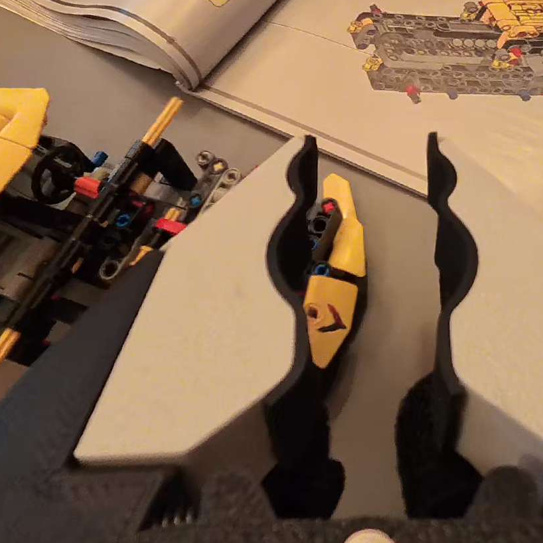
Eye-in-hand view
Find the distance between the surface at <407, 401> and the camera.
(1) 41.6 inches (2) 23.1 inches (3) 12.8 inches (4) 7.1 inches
4
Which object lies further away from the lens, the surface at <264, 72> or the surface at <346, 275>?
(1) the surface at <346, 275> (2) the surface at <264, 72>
2
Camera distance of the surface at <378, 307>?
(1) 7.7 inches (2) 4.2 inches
1
